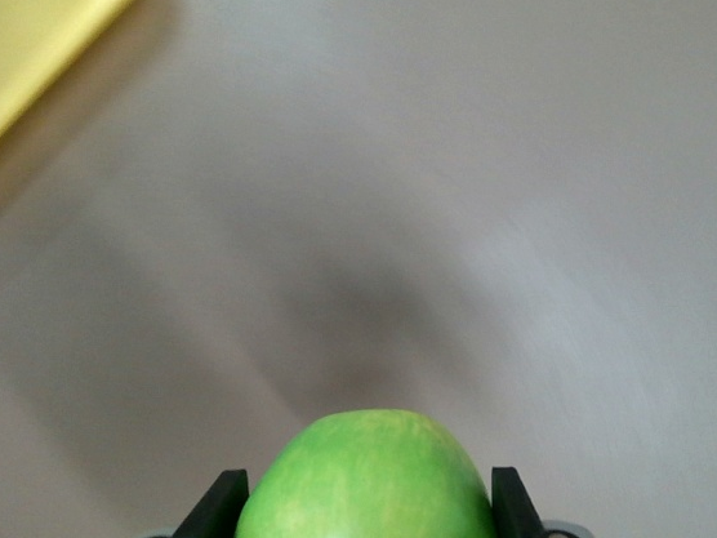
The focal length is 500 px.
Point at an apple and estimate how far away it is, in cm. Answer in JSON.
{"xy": [366, 516], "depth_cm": 11.4}
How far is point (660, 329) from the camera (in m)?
0.279
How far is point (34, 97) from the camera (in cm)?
32.8
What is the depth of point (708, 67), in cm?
27.3
